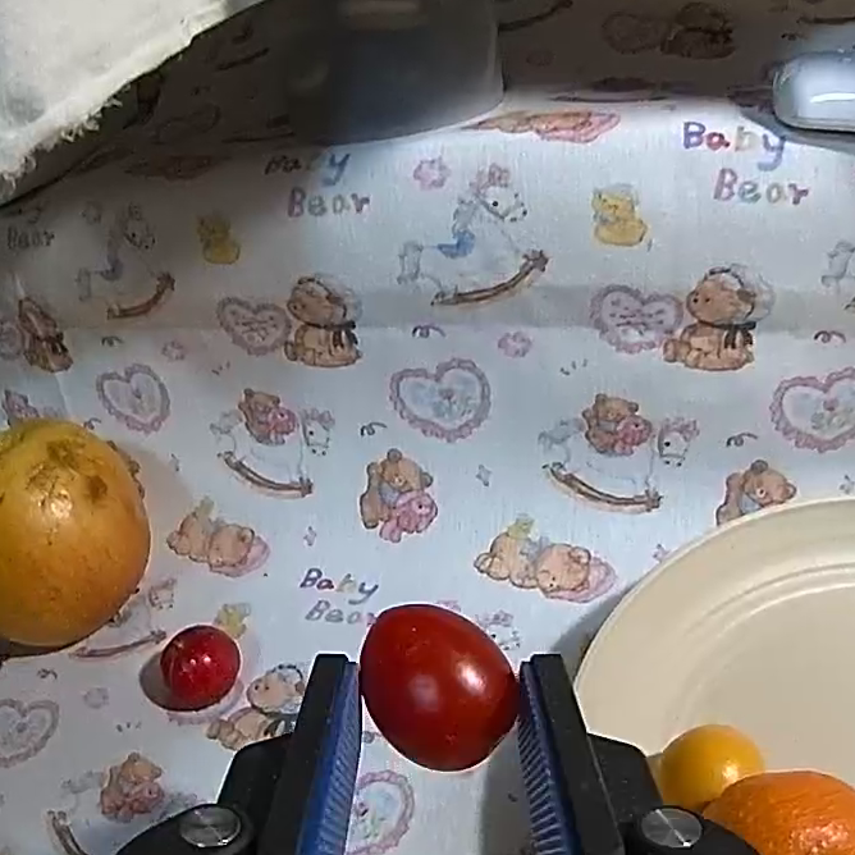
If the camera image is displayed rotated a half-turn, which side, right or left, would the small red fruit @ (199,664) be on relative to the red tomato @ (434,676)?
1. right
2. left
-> 1
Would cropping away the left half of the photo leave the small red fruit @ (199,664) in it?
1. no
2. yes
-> 1
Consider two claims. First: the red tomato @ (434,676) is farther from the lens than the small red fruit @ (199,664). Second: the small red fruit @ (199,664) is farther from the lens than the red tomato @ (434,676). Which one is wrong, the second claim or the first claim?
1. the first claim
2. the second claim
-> 1
